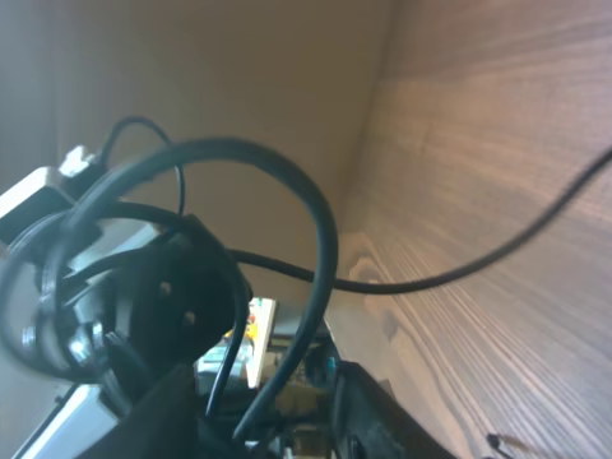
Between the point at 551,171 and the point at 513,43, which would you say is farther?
the point at 513,43

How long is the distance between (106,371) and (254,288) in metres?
0.748

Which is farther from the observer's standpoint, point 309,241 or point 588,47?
point 309,241

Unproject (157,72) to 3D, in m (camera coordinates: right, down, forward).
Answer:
(-0.263, -0.279, 0.710)

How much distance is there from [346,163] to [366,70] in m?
0.176

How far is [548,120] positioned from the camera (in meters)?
0.383

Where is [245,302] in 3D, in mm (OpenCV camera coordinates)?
(-36, 43, 241)

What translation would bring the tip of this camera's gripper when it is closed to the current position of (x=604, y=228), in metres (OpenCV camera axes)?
(0.226, -0.035, 0.225)

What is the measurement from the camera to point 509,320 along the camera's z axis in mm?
398

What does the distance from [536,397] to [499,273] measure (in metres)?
0.114

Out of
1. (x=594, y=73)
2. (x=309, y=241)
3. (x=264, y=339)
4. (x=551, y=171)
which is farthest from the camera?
(x=264, y=339)

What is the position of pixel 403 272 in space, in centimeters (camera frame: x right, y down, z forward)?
(13.8, 6.1, 60.6)

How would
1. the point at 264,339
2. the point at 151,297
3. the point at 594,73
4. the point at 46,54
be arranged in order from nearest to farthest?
the point at 151,297, the point at 594,73, the point at 46,54, the point at 264,339

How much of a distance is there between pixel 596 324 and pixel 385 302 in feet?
1.134

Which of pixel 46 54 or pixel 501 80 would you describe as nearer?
pixel 501 80

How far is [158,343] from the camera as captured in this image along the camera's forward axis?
0.202m

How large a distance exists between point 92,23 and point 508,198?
2.255ft

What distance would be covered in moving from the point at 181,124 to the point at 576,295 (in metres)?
0.652

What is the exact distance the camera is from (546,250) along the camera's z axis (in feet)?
1.208

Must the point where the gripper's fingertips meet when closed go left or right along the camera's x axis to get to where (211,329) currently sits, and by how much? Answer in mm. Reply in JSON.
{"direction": "left", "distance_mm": 45}

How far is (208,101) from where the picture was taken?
2.433 feet

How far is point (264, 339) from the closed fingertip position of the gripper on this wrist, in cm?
222.8

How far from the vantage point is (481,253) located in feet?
1.473

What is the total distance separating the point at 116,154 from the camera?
75.6cm

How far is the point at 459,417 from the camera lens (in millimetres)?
448

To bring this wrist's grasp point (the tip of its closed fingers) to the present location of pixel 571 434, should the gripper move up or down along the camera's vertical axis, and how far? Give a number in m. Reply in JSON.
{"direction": "down", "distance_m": 0.118}

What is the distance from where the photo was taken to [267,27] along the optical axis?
71.4 cm
